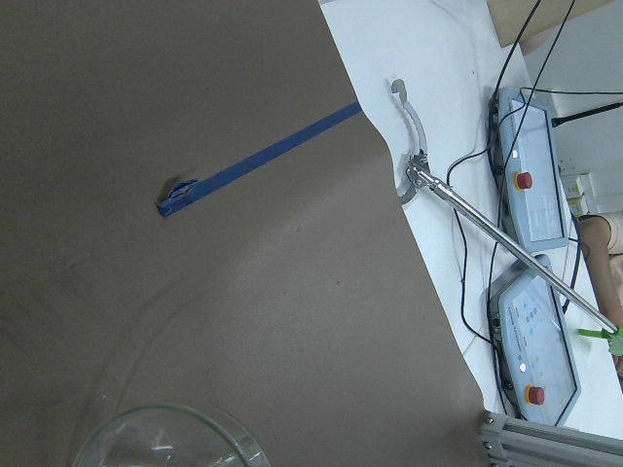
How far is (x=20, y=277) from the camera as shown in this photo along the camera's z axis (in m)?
0.231

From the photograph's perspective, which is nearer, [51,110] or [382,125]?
[51,110]

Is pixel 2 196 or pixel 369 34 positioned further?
pixel 369 34

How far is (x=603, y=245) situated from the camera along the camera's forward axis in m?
1.258

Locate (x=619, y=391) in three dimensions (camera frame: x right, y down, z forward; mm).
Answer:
(778, 395, 1134)

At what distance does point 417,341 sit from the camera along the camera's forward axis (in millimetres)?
440

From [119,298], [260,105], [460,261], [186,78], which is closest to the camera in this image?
[119,298]

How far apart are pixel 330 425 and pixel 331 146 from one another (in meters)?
0.230

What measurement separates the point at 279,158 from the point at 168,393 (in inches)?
7.28

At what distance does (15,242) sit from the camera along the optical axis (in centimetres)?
23.1

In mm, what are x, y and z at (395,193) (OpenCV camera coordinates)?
(82, -41, 438)

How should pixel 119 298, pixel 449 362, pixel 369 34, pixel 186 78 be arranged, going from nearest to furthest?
pixel 119 298, pixel 186 78, pixel 449 362, pixel 369 34

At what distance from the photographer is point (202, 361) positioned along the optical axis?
29.1 cm

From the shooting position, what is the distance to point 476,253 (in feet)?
2.400

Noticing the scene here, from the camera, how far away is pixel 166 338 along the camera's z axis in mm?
278

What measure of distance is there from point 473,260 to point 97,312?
606 millimetres

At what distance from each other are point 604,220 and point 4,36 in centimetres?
145.5

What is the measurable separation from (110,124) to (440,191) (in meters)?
0.483

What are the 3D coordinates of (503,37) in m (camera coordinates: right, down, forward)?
(0.372, -0.383, 0.871)

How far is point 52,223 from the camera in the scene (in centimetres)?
24.3

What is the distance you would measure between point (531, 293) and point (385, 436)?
51.0 centimetres

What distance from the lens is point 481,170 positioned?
0.777m

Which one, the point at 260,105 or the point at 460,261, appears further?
the point at 460,261
